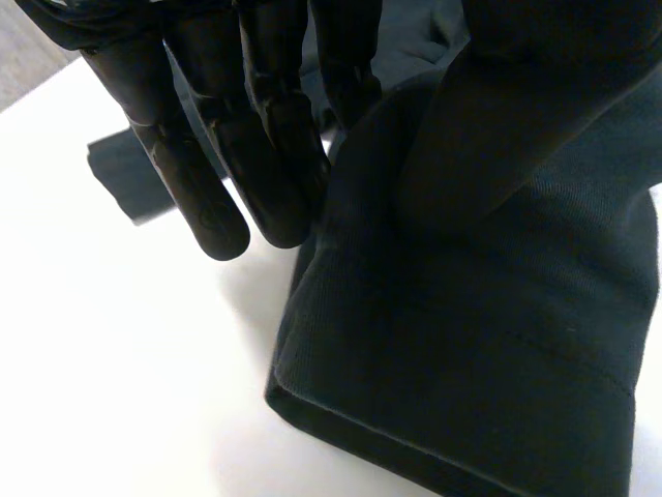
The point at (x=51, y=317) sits 21.9 centimetres from the camera.
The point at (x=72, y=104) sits 45.1 centimetres from the camera.
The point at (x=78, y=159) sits 34.1 centimetres from the camera.
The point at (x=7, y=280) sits 25.8 centimetres from the camera.
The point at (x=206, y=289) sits 21.1 centimetres from the camera.
